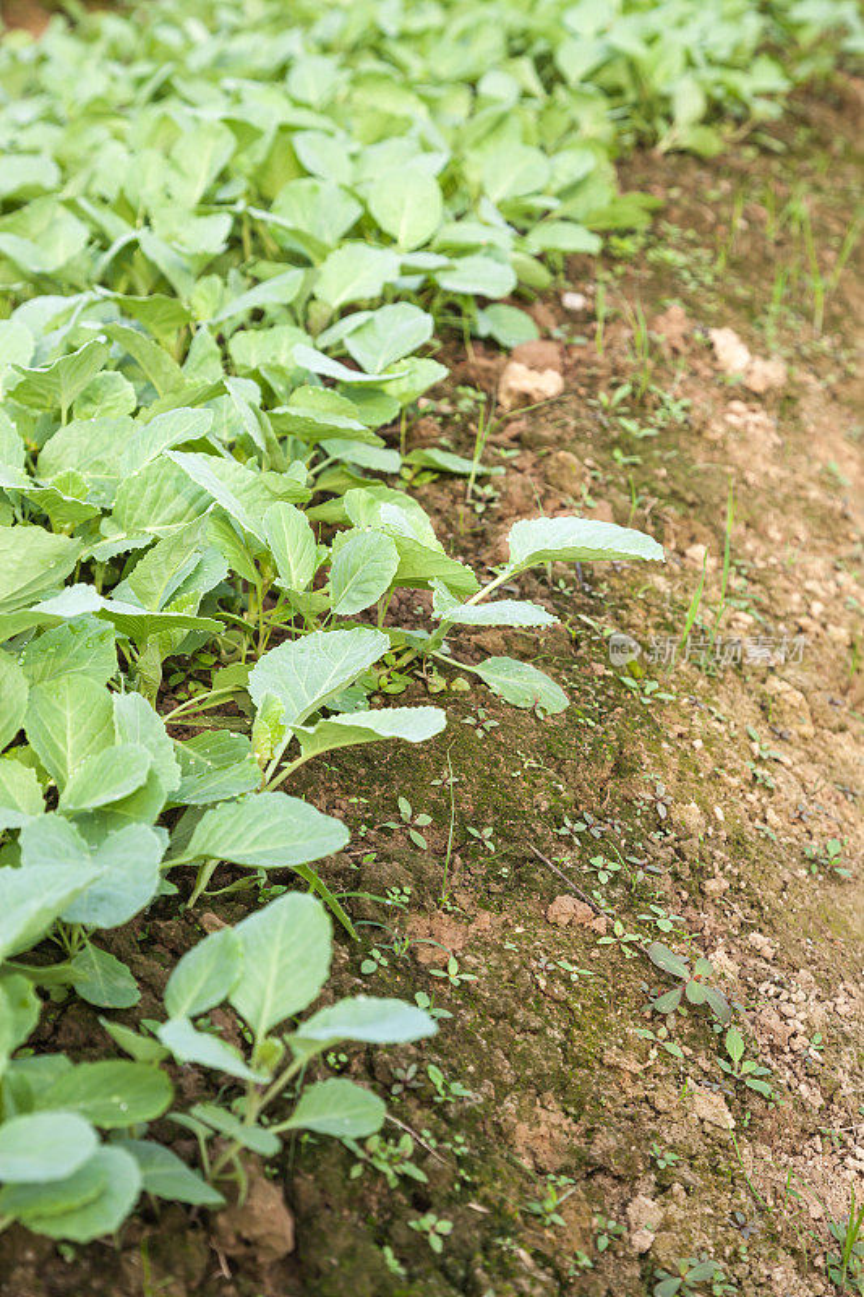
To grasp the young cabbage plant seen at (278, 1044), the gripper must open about 11 cm.
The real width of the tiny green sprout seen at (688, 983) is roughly 3 cm.
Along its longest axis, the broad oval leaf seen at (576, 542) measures 7 cm.
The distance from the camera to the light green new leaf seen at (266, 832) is 65 cm.
